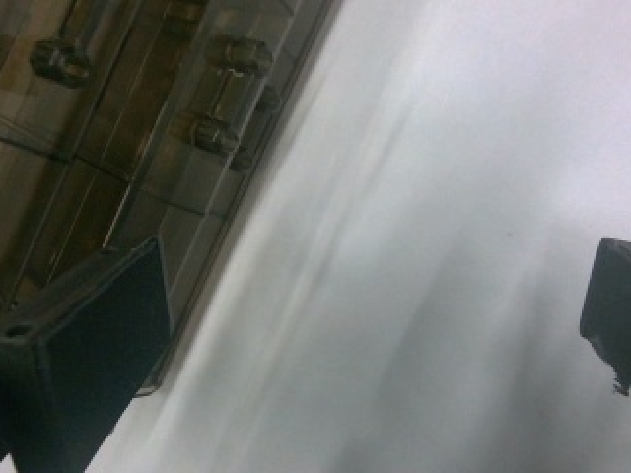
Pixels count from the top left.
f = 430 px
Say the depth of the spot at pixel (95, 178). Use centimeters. ~13.2 cm.
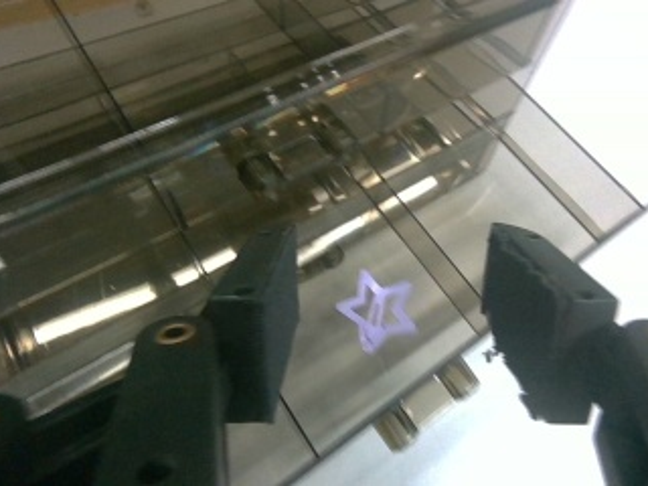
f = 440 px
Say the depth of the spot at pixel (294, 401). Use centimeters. ~17.6 cm.
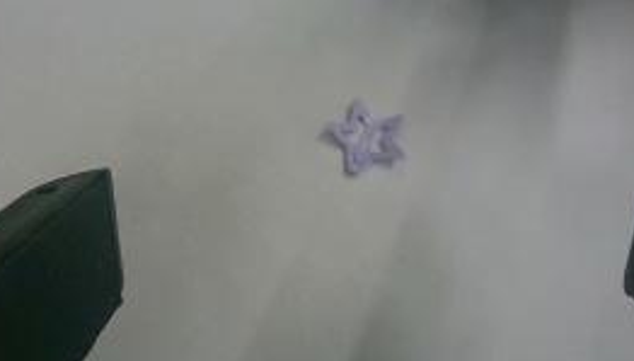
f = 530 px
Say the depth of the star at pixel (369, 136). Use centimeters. ~18.8 cm.
